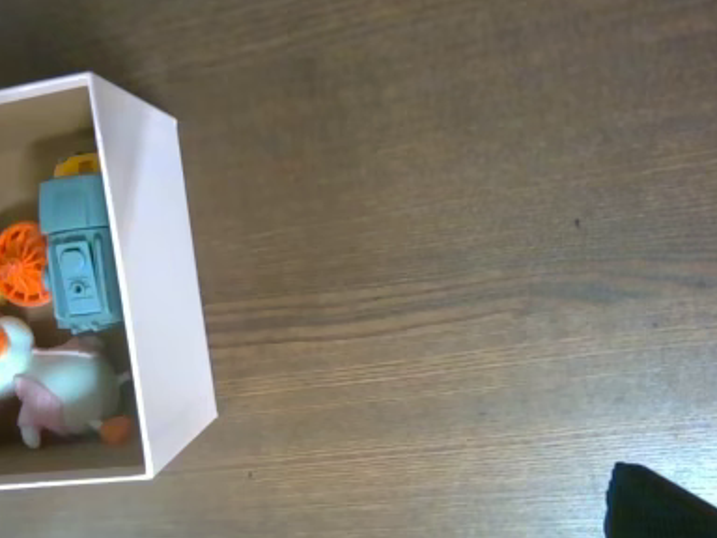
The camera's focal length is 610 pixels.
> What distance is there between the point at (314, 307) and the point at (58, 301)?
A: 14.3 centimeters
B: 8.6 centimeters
A: 14.3 centimeters
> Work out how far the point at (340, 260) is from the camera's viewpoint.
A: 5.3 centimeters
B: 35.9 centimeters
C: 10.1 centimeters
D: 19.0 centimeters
B: 35.9 centimeters
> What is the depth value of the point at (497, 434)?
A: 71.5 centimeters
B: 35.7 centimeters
B: 35.7 centimeters
